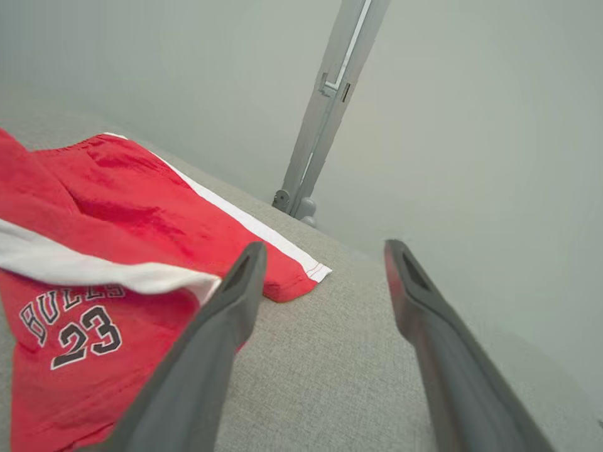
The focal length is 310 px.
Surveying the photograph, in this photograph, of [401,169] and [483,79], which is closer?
[483,79]

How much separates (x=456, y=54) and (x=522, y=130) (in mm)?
166

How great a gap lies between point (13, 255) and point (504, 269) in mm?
701

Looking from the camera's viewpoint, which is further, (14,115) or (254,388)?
(14,115)

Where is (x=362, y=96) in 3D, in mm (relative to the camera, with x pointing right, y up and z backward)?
(111, 235, -558)

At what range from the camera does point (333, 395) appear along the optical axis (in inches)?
8.74

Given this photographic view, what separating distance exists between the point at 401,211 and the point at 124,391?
549mm

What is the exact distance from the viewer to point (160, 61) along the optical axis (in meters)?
0.651

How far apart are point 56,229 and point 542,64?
637 millimetres

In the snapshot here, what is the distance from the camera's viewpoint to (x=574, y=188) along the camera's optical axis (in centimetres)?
49.6

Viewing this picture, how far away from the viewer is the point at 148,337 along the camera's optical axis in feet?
0.623

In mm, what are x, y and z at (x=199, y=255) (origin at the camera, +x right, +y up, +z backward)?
(-87, -25, -268)

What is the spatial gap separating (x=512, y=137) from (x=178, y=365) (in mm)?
604

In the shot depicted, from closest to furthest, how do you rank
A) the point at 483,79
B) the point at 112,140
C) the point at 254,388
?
1. the point at 254,388
2. the point at 112,140
3. the point at 483,79

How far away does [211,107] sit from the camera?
2.145 feet

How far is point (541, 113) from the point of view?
47.4cm

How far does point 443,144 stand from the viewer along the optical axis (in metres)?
0.541

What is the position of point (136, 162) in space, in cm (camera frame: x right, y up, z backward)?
(-16.9, 6.6, -32.3)

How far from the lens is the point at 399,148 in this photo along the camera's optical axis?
56.9 centimetres

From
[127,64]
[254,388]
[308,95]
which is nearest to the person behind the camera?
[254,388]

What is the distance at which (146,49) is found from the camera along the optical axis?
652mm

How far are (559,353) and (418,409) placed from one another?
60.1 centimetres
